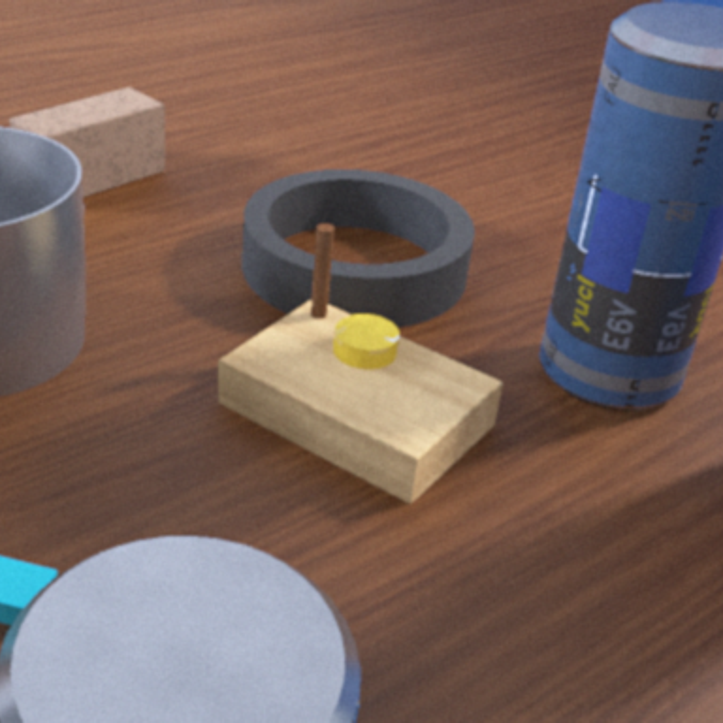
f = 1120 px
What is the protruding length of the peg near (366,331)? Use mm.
About 8 mm.

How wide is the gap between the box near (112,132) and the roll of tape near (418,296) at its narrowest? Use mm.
About 76 mm.

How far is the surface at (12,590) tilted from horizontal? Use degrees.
About 0 deg.

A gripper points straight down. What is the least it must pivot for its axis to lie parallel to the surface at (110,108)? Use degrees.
About 89 deg.

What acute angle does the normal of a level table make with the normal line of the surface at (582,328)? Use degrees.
About 90 deg.

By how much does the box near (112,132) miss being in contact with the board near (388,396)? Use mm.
About 152 mm.

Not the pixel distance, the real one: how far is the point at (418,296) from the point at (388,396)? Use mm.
About 77 mm.

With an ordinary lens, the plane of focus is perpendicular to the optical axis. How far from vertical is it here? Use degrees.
About 34 deg.

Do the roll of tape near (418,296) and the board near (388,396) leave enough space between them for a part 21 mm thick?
No.

